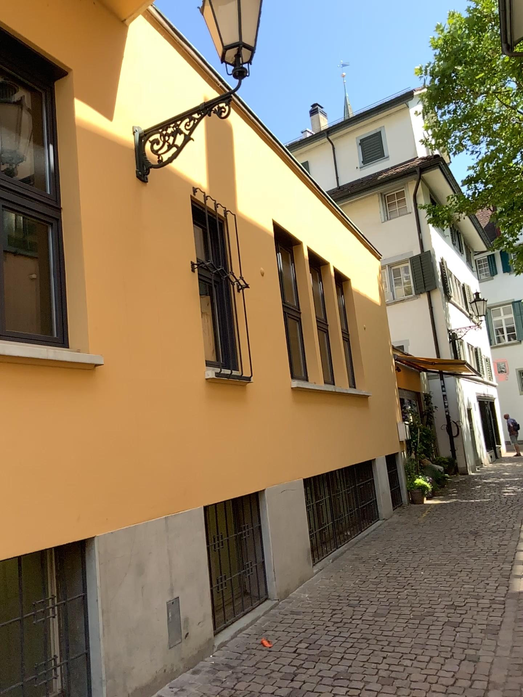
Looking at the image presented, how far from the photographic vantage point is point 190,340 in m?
4.78

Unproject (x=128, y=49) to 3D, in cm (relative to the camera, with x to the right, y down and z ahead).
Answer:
(-107, -237, 461)

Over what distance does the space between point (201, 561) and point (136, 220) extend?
8.55 feet

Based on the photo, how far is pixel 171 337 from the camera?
4520mm

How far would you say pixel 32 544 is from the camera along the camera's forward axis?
120 inches

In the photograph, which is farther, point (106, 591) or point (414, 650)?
point (414, 650)

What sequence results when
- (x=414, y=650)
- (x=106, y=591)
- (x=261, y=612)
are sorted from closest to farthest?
1. (x=106, y=591)
2. (x=414, y=650)
3. (x=261, y=612)

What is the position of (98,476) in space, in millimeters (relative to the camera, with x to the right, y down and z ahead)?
(-1005, 795, 3547)

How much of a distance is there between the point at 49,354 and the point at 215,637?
2550mm

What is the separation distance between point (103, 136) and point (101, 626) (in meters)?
3.23

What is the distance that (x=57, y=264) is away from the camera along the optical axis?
150 inches

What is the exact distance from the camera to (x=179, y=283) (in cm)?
474

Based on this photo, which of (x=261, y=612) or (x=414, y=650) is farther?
(x=261, y=612)

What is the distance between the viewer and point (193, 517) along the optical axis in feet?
14.2

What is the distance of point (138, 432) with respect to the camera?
396 centimetres

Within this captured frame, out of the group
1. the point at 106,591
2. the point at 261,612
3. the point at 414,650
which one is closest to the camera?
the point at 106,591

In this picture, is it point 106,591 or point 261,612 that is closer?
point 106,591

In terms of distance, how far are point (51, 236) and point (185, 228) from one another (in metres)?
1.36

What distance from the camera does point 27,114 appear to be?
400 cm

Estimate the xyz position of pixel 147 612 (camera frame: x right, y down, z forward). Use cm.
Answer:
(-74, 170, 370)

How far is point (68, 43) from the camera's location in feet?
13.1

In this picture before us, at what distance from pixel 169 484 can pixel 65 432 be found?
1073 mm

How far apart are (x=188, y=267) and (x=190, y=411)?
123 cm
